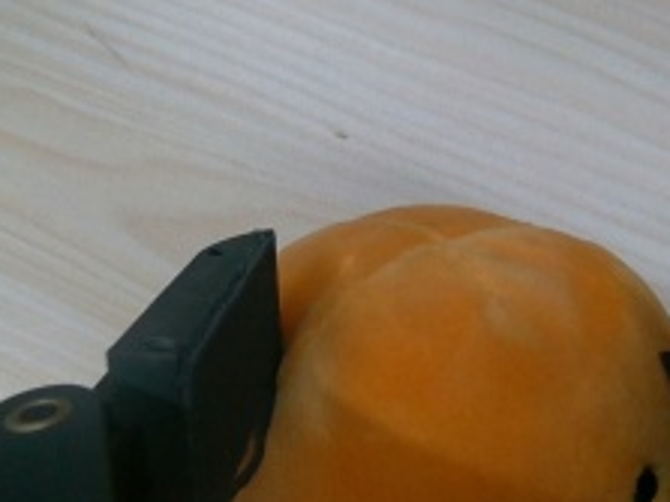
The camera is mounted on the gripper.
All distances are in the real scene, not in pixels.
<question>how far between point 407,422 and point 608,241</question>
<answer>5.9 inches</answer>
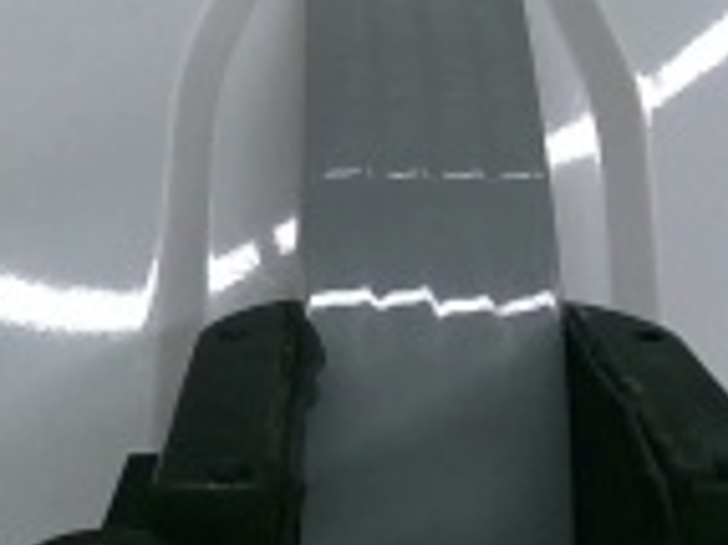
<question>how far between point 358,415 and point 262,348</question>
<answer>0.4 inches</answer>
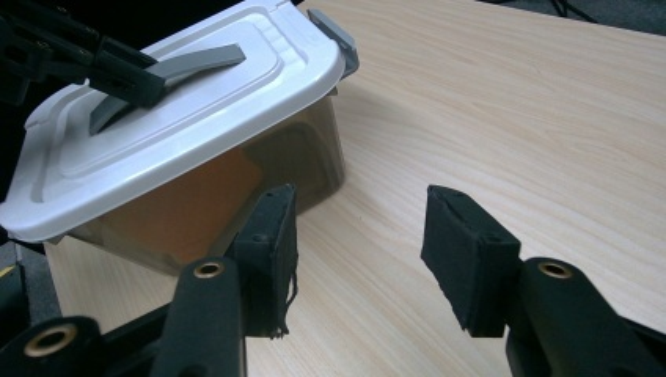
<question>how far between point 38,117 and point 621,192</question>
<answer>17.9 inches</answer>
